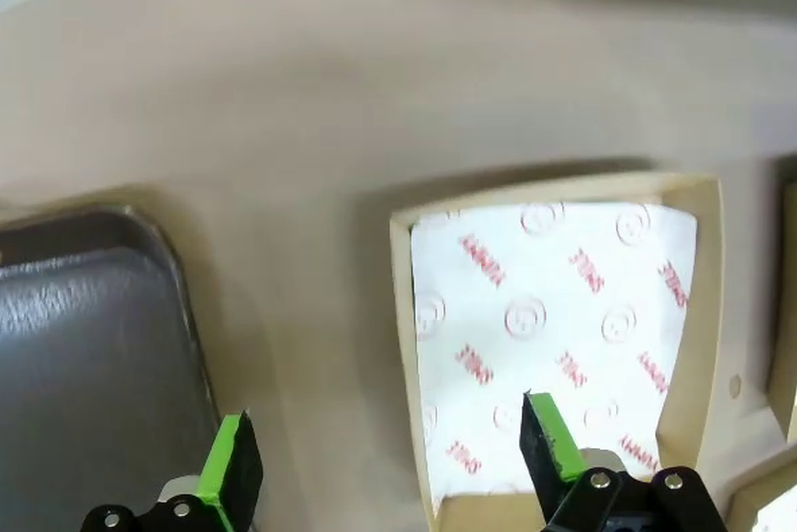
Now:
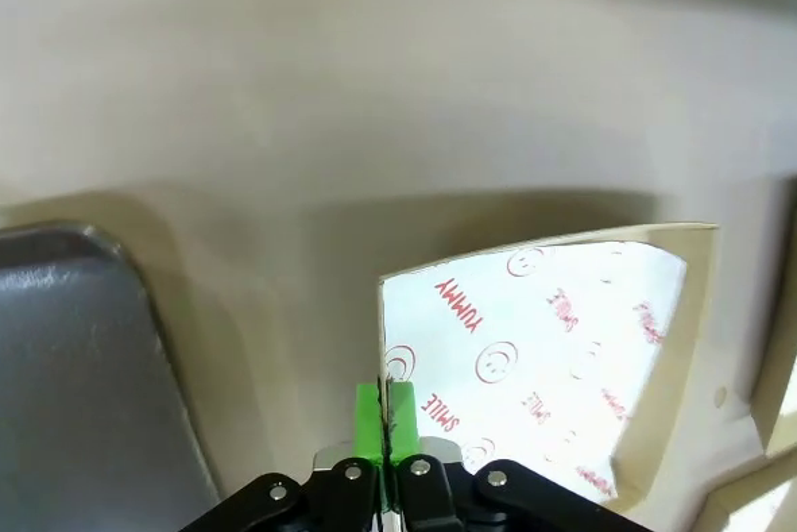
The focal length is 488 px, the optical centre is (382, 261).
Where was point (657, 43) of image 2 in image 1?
[636, 41]
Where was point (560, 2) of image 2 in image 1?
[545, 8]
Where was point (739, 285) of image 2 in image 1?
[741, 268]
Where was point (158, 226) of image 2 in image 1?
[190, 215]
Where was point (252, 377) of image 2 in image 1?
[274, 364]
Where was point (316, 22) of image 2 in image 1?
[333, 32]
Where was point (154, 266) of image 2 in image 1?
[184, 254]
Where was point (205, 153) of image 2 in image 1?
[235, 147]
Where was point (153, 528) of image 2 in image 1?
hidden
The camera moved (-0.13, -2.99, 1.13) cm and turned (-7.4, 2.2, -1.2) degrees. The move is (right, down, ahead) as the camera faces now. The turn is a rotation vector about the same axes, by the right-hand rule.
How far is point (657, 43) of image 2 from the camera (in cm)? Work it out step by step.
Same point in image 1: (636, 41)
Lens distortion: too large to triangulate
Depth ≈ 15.2 cm
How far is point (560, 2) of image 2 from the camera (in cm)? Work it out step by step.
Same point in image 1: (545, 8)
Lens distortion: too large to triangulate
Depth ≈ 14.6 cm
